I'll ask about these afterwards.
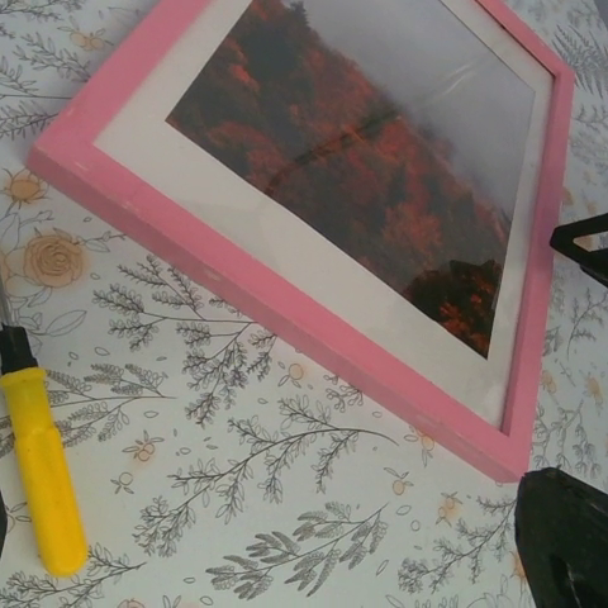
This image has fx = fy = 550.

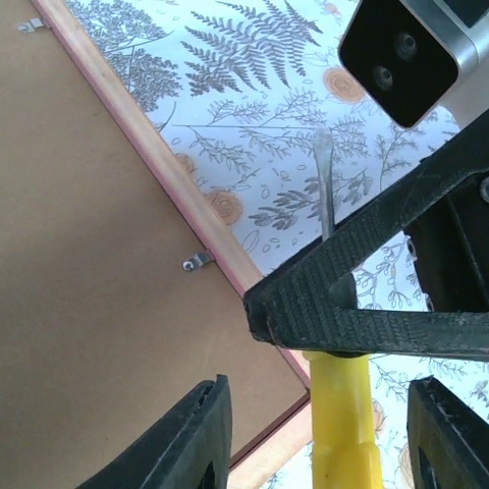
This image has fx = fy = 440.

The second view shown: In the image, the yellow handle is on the right.
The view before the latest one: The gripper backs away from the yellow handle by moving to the right.
